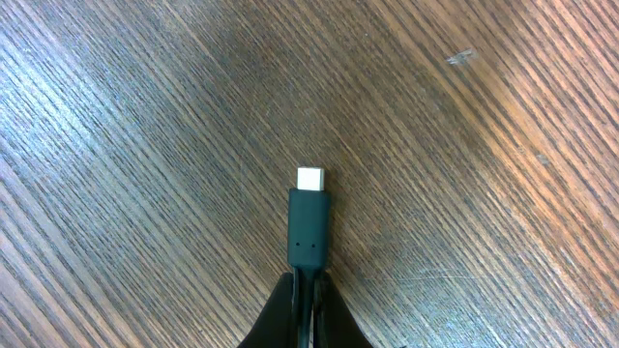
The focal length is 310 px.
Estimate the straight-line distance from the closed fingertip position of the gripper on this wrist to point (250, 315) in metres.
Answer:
0.022

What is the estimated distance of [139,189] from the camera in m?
0.099

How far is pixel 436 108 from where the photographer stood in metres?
0.092

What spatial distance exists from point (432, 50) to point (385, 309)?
0.261 ft

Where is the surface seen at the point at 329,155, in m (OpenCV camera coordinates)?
(0.007, -0.005, 0.095)

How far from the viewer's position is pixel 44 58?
0.098 meters

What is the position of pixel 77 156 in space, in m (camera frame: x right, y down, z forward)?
(-0.073, -0.005, 0.100)

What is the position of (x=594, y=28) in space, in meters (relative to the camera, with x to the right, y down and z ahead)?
(0.082, -0.041, 0.088)

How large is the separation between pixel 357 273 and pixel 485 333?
0.142 ft

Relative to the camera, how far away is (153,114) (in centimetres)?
9.7

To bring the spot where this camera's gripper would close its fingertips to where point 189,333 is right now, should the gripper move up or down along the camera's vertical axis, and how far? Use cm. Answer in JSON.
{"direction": "down", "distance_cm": 1.7}

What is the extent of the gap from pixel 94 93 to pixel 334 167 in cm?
7.9

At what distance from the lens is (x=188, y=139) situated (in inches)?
3.83

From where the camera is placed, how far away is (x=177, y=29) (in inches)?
3.75

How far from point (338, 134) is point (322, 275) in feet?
0.135

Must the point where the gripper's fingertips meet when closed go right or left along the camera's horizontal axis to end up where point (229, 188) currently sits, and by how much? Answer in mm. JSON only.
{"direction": "left", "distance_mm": 24}

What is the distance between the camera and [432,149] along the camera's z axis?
93mm

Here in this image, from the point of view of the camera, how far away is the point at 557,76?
0.294ft

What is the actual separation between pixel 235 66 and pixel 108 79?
41 millimetres

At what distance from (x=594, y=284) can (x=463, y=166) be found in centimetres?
5.3

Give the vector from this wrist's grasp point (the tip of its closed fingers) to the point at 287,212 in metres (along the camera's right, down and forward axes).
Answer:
(-0.006, -0.023, 0.002)

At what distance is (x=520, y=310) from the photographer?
0.309 ft
